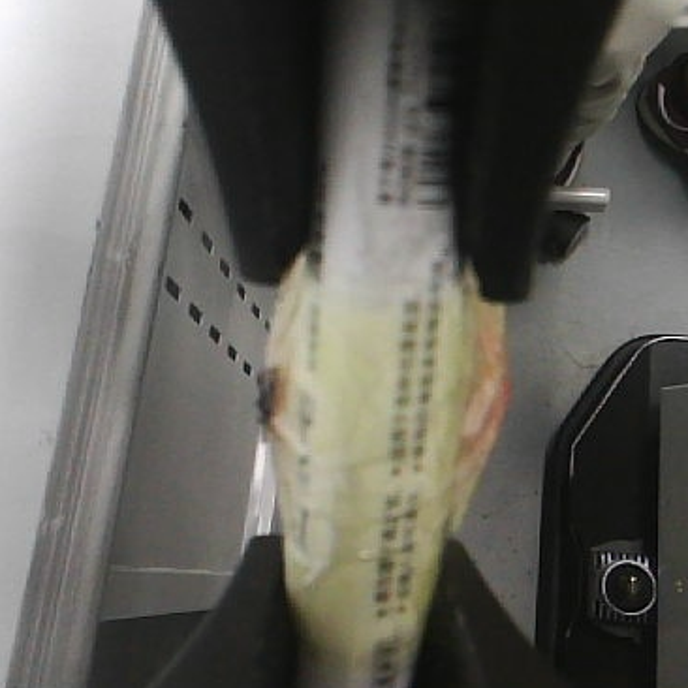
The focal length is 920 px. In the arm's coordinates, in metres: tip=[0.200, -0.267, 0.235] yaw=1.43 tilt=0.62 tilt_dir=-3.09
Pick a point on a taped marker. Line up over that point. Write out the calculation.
Taped marker: at (386, 403)
Spot straight below the gripper: (355, 607)
Gap right in the image ≈ 0.006 m
Gap up in the image ≈ 0.019 m
Image right, in the arm's axes = (cos(yaw), sin(yaw)) = (cos(1.43), sin(1.43)) = (0.140, 0.990)
Image up, in the arm's axes = (-sin(yaw), cos(yaw)) = (-0.990, 0.140)
Move = gap right × image right + gap up × image up = 0.006 × (0.140, 0.990) + 0.019 × (-0.990, 0.140) = (-0.018, 0.009) m
Target = tip + move = (0.200, -0.267) + (-0.018, 0.009) = (0.182, -0.258) m
Length of the move = √((-0.018)² + 0.009²) = 0.02012 m
Lined up before moving (within 0.02 m)? 0.02012 ≥ 0.02, so no
